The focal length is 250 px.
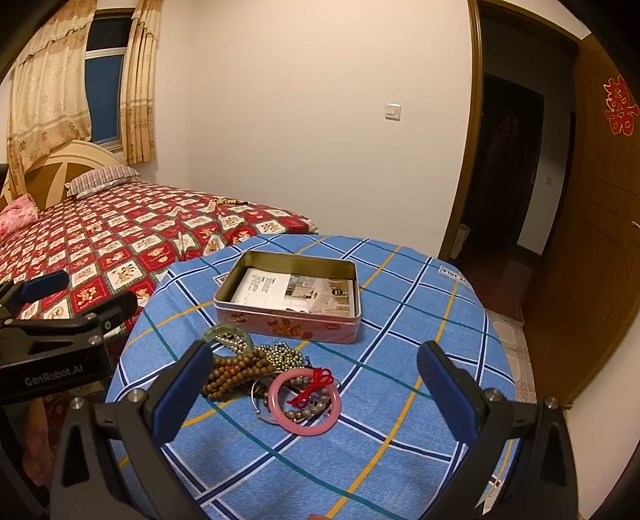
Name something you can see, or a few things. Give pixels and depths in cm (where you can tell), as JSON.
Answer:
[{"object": "wooden door", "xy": [600, 200]}, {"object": "pink bangle", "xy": [305, 402]}, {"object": "open doorway", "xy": [508, 168], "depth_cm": 184.3}, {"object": "blue checked tablecloth", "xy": [400, 400], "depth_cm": 23.8}, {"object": "open pink tin", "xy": [290, 296], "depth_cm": 39.5}]

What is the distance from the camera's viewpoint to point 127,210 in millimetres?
791

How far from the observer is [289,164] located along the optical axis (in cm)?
159.4

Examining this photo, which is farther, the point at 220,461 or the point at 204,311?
the point at 204,311

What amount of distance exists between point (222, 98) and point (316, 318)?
215.3 centimetres

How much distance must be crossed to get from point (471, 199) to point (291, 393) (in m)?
2.623

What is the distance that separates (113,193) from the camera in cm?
112.2

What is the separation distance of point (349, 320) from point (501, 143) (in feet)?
9.363

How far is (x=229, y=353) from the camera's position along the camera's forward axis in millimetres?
287

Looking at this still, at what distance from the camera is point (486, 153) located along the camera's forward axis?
1.846 meters

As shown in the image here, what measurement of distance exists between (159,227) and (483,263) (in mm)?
2654

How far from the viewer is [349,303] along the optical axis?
38.4 centimetres

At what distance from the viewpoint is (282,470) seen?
0.533 ft

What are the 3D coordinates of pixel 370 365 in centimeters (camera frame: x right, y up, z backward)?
(7.2, -11.5, -28.5)

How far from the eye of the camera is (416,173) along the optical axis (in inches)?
47.66

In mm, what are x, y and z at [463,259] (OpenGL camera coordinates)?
(1438, 131, -2013)

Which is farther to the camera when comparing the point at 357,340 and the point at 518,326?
the point at 518,326

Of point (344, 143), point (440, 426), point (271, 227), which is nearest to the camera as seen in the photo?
point (440, 426)
